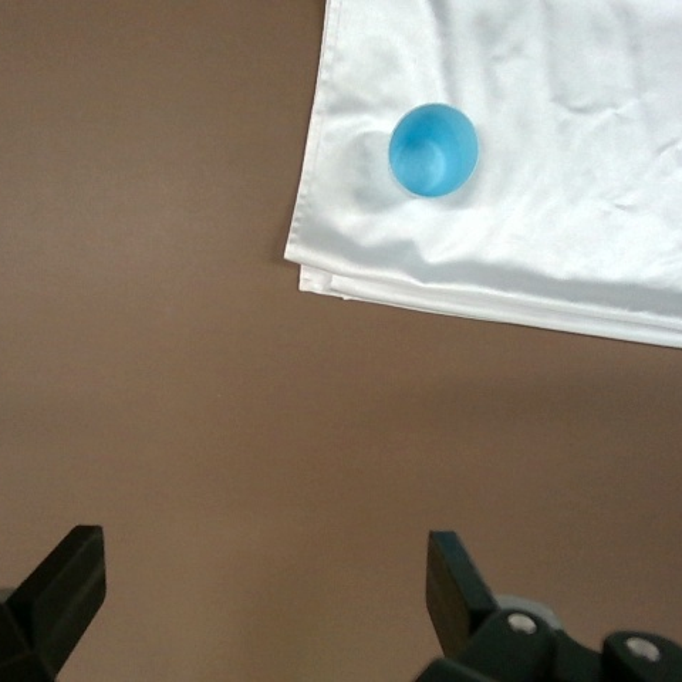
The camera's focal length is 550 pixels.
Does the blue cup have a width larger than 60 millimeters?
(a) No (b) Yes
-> (b)
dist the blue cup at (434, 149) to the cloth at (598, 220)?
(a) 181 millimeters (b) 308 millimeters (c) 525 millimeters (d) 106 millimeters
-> (a)
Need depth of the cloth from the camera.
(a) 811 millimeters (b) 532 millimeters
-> (b)
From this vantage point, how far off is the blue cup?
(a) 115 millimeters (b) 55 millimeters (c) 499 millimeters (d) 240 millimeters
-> (c)
